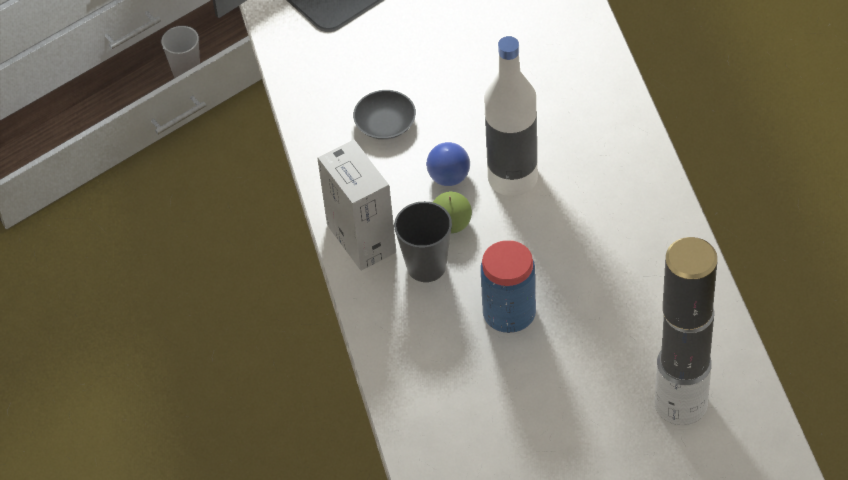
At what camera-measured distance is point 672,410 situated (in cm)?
304.9

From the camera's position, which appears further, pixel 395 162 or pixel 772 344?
pixel 772 344

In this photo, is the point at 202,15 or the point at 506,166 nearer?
the point at 506,166

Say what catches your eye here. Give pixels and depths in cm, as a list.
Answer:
- bowl [384,114]: 343.6 cm
- ball [448,164]: 330.0 cm

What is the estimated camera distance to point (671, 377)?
9.827 feet

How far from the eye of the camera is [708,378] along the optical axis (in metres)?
3.012

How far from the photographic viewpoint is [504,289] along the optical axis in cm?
309.4

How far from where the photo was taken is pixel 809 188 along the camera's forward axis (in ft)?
13.594

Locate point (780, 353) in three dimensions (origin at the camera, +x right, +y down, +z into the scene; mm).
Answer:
(632, 201, 3928)

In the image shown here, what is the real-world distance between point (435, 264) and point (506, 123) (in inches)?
8.98

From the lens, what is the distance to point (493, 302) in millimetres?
3129

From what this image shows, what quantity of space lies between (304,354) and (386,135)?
27.35 inches

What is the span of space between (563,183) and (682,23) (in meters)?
1.159

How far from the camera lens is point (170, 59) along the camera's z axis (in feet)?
14.052

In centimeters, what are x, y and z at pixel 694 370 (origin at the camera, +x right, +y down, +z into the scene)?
(36.3, 17.5, 297.0)

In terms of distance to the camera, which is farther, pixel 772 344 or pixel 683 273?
pixel 772 344

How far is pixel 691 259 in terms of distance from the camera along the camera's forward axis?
2810mm

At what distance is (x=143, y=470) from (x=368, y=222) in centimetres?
88.9
